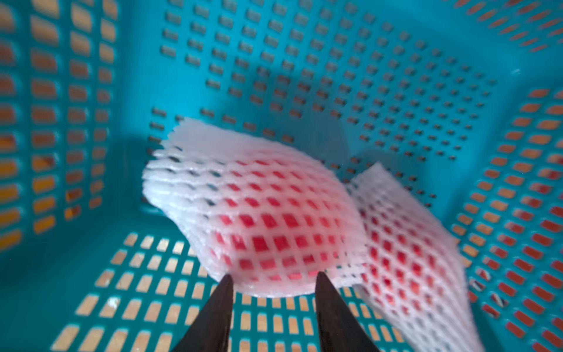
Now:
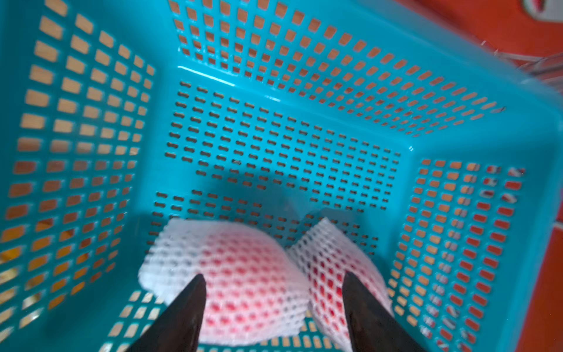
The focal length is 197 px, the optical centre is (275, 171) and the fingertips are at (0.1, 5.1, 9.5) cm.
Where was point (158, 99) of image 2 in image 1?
out of view
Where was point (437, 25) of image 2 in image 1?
out of view
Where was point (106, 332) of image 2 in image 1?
[91, 278]
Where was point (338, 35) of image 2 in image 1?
out of view
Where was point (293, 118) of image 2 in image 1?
[354, 7]
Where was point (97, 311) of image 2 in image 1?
[78, 254]
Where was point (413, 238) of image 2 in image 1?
[491, 198]
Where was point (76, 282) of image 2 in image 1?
[39, 216]
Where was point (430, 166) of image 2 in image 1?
[545, 100]
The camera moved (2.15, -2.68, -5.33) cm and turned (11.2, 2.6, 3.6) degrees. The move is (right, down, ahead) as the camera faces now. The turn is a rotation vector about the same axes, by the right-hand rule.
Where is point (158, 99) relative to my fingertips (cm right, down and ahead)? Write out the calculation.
Same point in image 1: out of view, so can't triangulate
Estimated depth ≈ 17.6 cm
Right of the camera ≈ -10.4 cm
Down from the camera ≈ -6.0 cm
From the fingertips = (right, down, depth) - fingertips = (-10.4, -6.0, 17.6) - (0.1, 5.1, 9.5) = (-10.5, -11.1, 8.1) cm
If I closed now, would that point be between the fingertips? no
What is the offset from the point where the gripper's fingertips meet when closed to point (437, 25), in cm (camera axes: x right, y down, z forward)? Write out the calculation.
Same point in image 1: out of view, so can't triangulate
Estimated depth ≈ 11.0 cm
Right of the camera ≈ 9.1 cm
Down from the camera ≈ -7.6 cm
From the fingertips = (right, down, depth) - fingertips = (9.1, -7.6, 11.0) - (0.1, 5.1, 9.5) = (9.0, -12.7, 1.5) cm
If I closed now, would that point be between the fingertips? no
